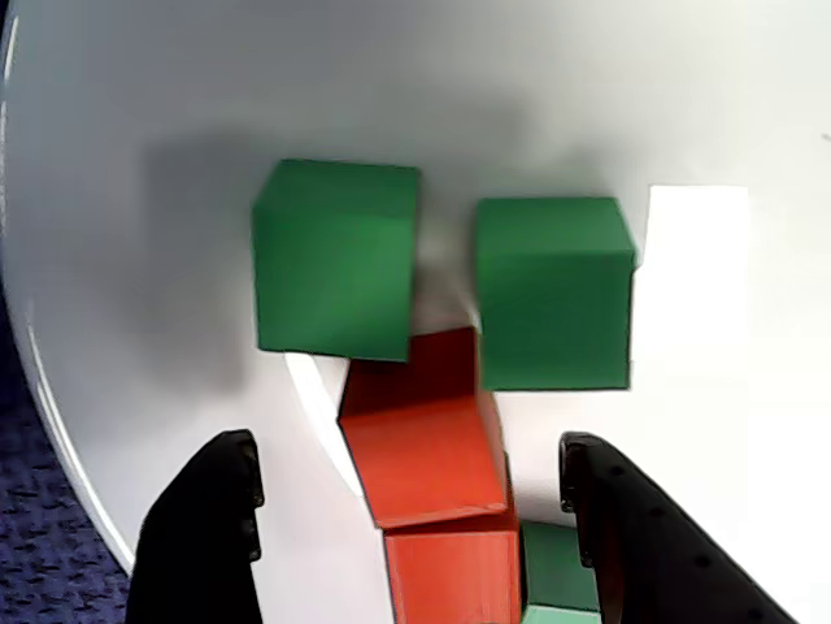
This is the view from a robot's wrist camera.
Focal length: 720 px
(1) Does the width of the green cube at pixel (333,224) exceed 4 cm? Return JSON.
Solution: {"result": false}
(2) Give an estimate of the distance between the green cube at pixel (333,224) and the red cube at pixel (420,423). (Unit: cm) Return JSON.
Solution: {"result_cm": 3.2}
